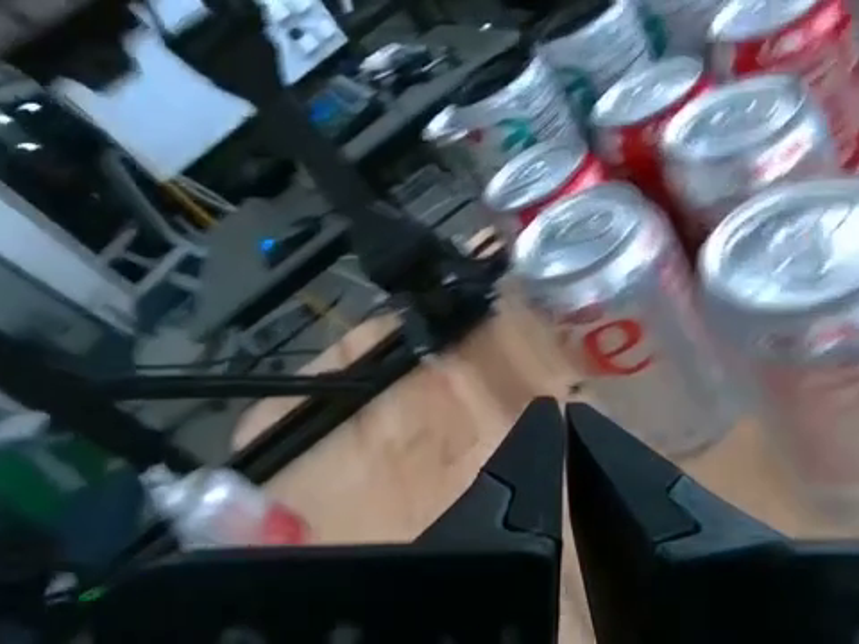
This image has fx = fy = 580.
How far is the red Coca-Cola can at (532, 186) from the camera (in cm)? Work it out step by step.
Physical span ≈ 5.3 cm
Opposite edges: (493, 211), (589, 150)
Span in pixels = √((589 − 493)² + (211 − 150)²) = 114 px
Depth = focal length × physical span ÷ span in pixels = 580 × 5.3 ÷ 114 = 27.0 cm
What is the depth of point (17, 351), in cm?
55.9
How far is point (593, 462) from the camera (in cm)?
8.0
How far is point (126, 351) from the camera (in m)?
2.891
